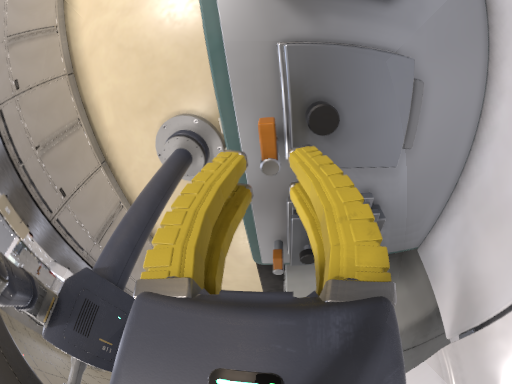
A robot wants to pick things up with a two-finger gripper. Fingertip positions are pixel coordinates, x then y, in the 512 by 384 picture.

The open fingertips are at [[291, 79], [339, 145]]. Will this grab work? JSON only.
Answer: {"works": true}

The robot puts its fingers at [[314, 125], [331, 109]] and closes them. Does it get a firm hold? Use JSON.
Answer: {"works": false, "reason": "too_narrow"}

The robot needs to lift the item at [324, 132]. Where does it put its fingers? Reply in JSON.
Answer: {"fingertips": [[297, 129], [340, 96]]}

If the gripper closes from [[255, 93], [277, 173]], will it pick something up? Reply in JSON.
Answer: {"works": true}

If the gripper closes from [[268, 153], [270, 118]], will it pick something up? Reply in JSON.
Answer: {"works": false, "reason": "too_narrow"}

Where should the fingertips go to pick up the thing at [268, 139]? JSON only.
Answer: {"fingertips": [[250, 138], [289, 134]]}

